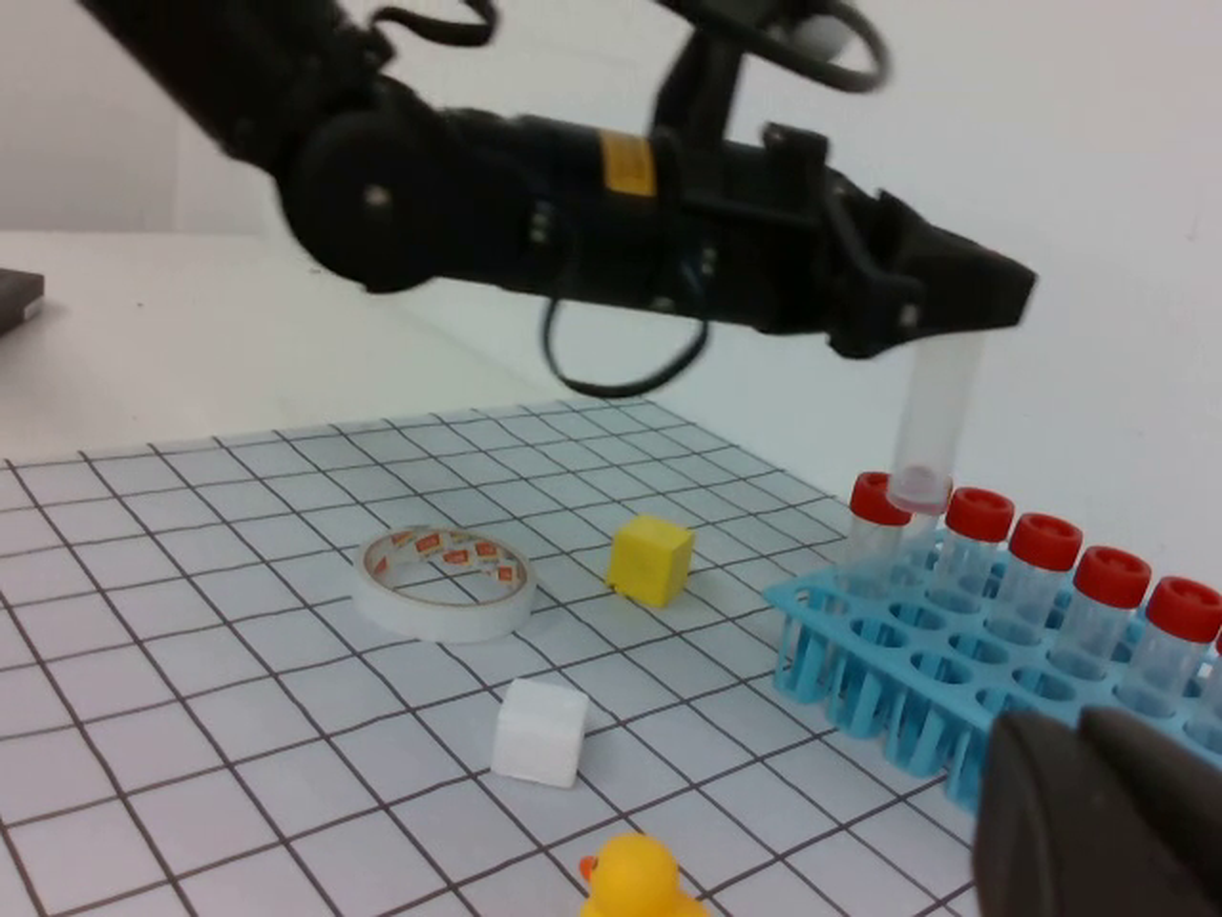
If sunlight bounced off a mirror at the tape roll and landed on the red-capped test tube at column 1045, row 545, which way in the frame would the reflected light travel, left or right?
Right.
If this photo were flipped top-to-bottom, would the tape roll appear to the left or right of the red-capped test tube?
Left.
